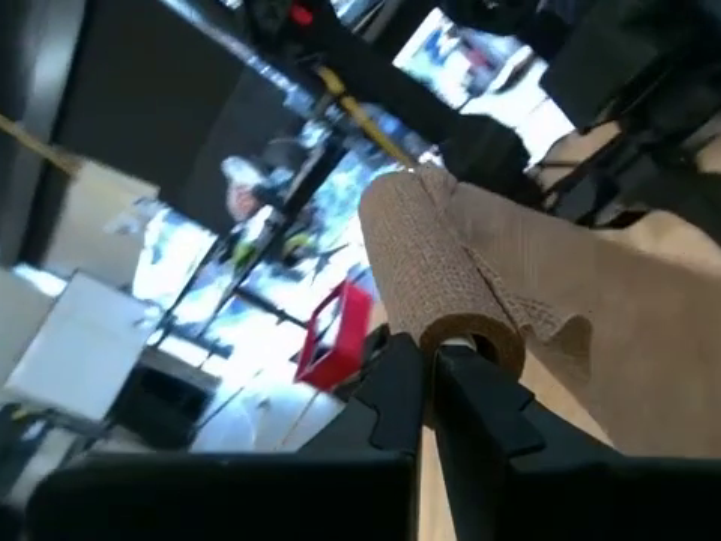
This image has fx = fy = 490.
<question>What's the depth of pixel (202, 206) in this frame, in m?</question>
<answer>3.887 m.</answer>
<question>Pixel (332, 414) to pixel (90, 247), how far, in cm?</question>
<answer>289.5 cm or so.</answer>
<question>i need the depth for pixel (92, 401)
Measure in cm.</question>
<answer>About 408.8 cm from the camera.</answer>
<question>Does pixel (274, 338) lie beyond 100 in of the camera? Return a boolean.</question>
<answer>true</answer>
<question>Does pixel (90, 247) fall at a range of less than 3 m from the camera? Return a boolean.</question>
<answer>false</answer>
